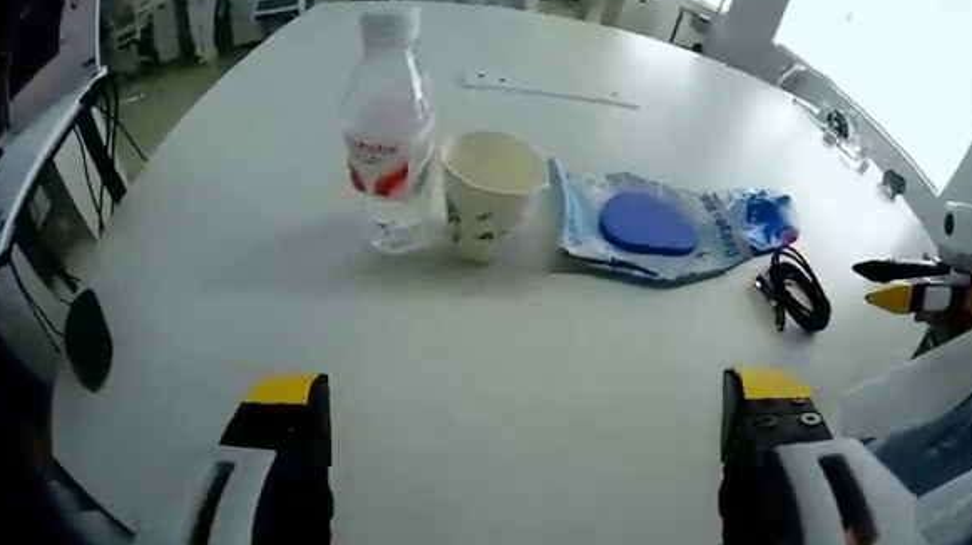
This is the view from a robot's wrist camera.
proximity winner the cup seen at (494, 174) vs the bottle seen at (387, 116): The bottle.
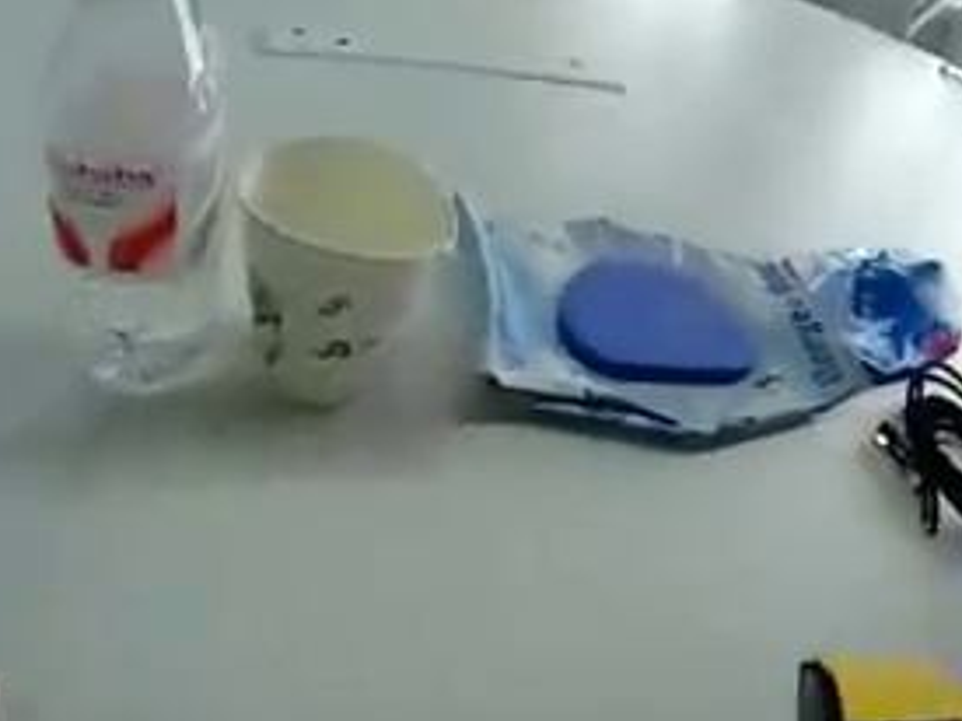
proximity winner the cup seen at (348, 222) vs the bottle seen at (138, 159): The bottle.
